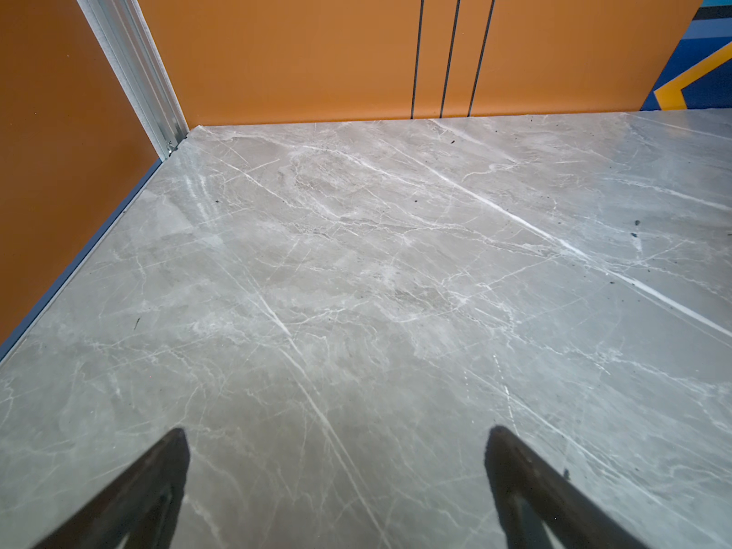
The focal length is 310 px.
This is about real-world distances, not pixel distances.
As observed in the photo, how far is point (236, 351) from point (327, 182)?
175mm

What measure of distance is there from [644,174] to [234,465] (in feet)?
1.26

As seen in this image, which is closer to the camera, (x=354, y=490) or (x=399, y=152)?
(x=354, y=490)

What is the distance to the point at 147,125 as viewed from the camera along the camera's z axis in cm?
38.0

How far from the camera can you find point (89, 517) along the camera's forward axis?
0.06 m

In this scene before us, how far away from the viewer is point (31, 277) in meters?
0.22

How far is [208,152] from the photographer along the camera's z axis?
343 millimetres

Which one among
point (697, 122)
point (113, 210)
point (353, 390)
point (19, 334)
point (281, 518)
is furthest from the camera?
point (697, 122)

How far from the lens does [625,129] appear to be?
1.130 ft

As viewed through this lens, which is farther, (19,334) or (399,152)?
(399,152)

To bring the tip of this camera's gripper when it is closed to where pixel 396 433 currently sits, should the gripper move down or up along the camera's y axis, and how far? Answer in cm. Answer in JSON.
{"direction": "down", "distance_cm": 2.6}

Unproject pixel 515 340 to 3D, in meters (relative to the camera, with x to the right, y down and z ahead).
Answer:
(0.088, 0.037, 0.193)

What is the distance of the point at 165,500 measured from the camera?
7.8 centimetres

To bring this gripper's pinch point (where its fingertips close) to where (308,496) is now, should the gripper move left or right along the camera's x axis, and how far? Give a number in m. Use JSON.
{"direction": "left", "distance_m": 0.018}

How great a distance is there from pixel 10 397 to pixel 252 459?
160mm

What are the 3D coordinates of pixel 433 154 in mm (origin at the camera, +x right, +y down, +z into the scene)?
(68, -116, 325)

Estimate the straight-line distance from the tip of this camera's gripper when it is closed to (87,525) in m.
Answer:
0.06

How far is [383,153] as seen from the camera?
0.33 meters

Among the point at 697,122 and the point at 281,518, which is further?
the point at 697,122

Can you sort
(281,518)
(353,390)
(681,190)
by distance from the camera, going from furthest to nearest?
(681,190) > (353,390) > (281,518)

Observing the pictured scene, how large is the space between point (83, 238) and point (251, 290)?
0.648 ft

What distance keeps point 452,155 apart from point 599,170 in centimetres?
12.9

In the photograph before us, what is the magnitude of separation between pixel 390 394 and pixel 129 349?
16.9cm

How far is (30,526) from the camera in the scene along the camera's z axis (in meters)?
0.13

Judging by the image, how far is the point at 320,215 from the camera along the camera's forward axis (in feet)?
0.88

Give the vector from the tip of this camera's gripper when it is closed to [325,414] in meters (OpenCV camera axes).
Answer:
(-0.013, 0.021, 0.071)

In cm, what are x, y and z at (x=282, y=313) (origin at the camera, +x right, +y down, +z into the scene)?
(-5.8, 2.5, 20.6)
